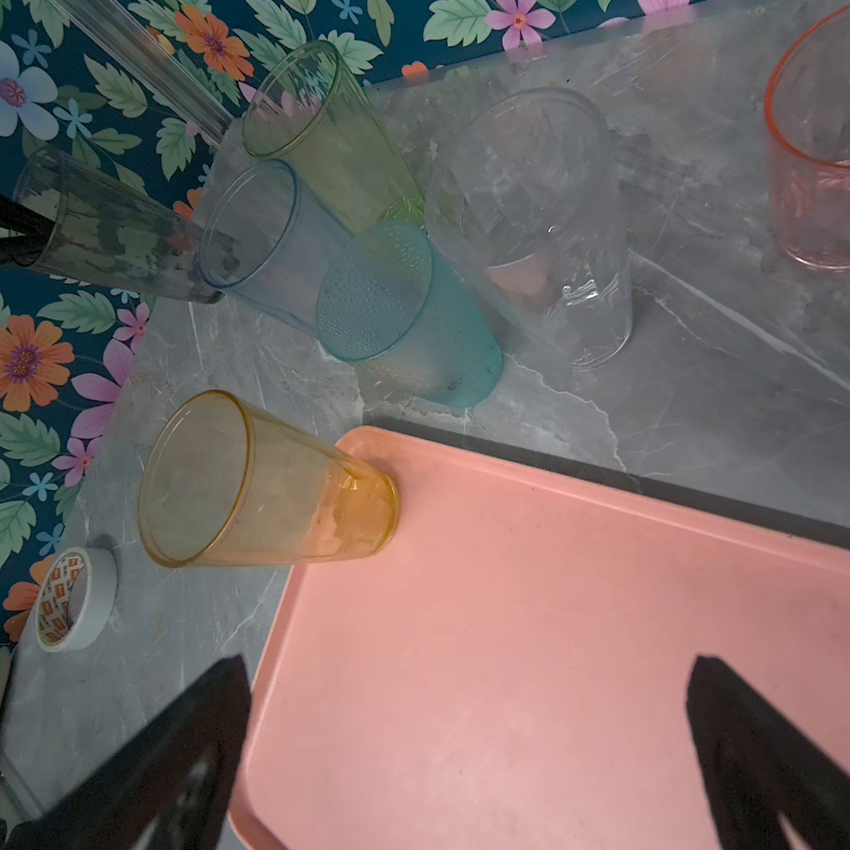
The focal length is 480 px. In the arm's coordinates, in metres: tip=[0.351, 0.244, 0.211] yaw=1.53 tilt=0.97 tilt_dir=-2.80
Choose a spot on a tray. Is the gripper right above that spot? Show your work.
Tray: at (472, 674)
Going straight down, the gripper lands at: (633, 645)
Offset right in the image ≈ -0.093 m
Offset up in the image ≈ -0.016 m
Image right, in the arm's axes = (cos(yaw), sin(yaw)) = (cos(1.53), sin(1.53)) = (0.041, 0.999)
Image up, in the arm's axes = (-sin(yaw), cos(yaw)) = (-0.999, 0.041)
Move = offset right × image right + offset up × image up = -0.093 × (0.041, 0.999) + (-0.016) × (-0.999, 0.041) = (0.012, -0.094) m
Target = tip + move = (0.351, 0.244) + (0.012, -0.094) = (0.363, 0.150) m
Distance to move = √(0.012² + (-0.094)²) = 0.095 m
Lined up (within 0.02 m)? 0.095 ≥ 0.02, so no
